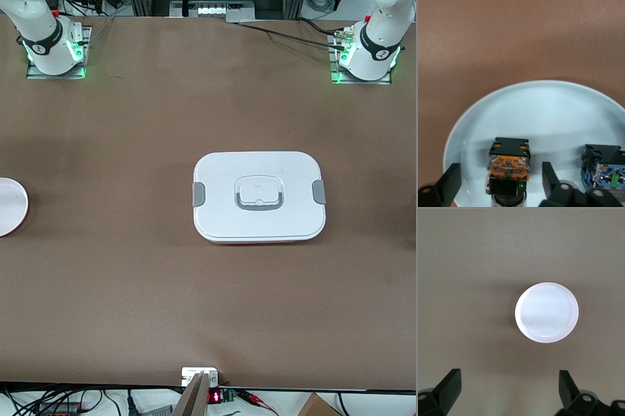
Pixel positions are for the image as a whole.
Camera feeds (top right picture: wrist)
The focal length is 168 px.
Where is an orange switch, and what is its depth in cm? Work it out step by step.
Pixel: (508, 166)
Edges: (487, 170), (528, 174)
Span in pixels = √((528 − 487)² + (174 − 170)²) = 41 px
True span ≈ 3.4 cm
Depth = focal length × true span / span in pixels = 168 × 3.4 / 41 = 13.9 cm
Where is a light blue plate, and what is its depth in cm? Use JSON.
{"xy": [546, 112], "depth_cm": 14.5}
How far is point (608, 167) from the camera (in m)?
0.13
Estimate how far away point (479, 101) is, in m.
0.13
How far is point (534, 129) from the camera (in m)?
0.15
